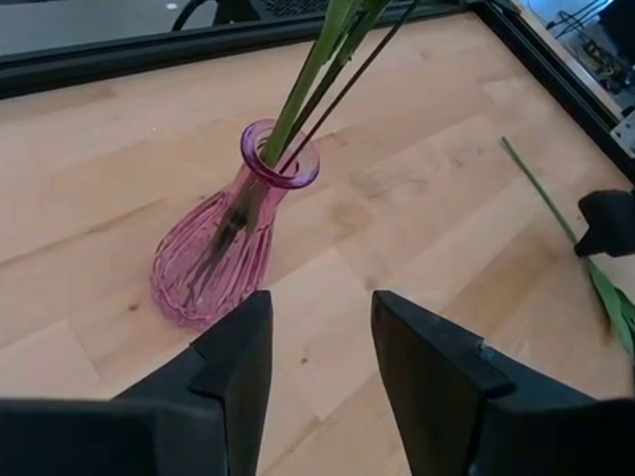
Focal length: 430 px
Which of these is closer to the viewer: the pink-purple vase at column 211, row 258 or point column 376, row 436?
the pink-purple vase at column 211, row 258
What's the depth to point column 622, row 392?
0.436 metres
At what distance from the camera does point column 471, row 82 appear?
0.595 metres
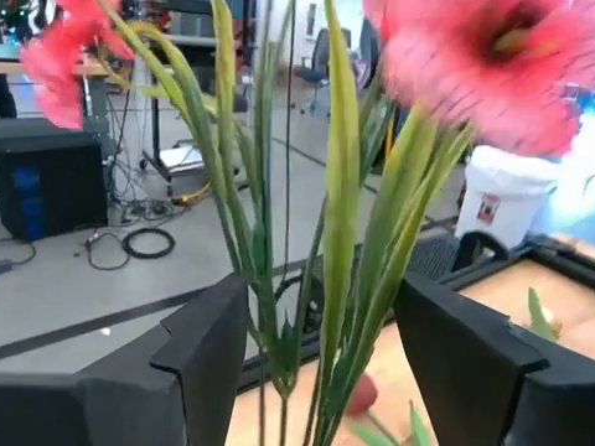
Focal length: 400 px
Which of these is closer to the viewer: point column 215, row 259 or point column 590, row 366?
point column 590, row 366
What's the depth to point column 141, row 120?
3.197 metres
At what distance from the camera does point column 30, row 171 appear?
1.935 metres
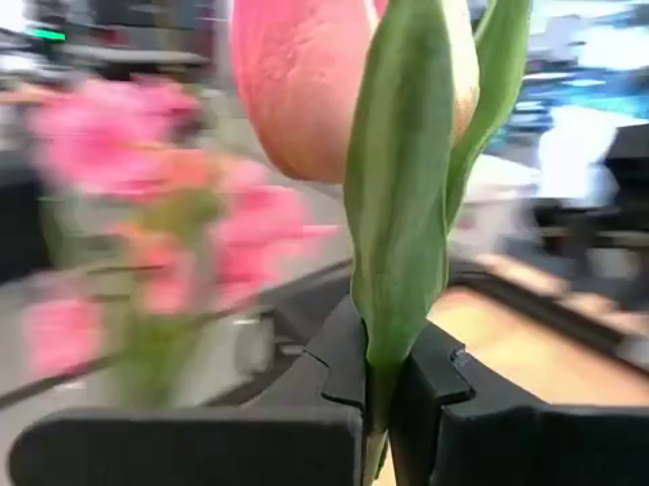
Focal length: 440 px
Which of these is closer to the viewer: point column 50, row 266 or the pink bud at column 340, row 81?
the pink bud at column 340, row 81
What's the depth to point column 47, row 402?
1.546 metres
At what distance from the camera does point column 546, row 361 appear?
0.650 metres
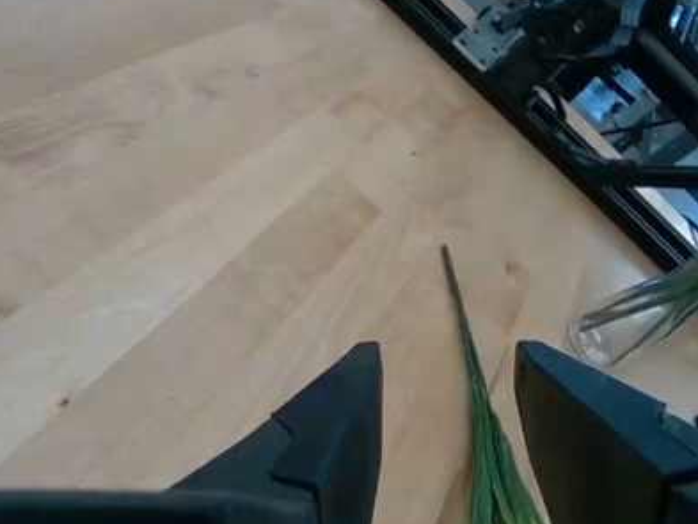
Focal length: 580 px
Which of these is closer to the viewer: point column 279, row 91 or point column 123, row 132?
point column 123, row 132
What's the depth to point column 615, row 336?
0.495 metres
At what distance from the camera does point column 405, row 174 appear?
0.491 metres
